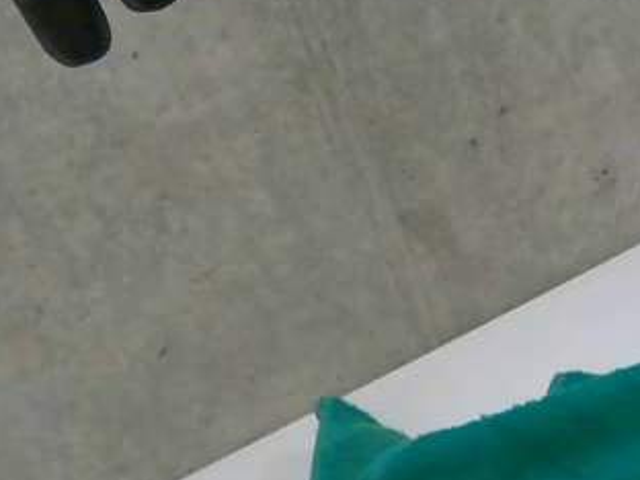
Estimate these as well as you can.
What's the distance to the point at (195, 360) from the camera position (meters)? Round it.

0.65 m

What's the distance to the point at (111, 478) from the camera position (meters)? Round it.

0.64 m

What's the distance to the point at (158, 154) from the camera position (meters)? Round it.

0.63 m

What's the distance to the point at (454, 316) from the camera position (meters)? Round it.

0.70 m

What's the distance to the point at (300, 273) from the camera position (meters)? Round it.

0.66 m

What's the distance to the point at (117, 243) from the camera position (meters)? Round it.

0.63 m

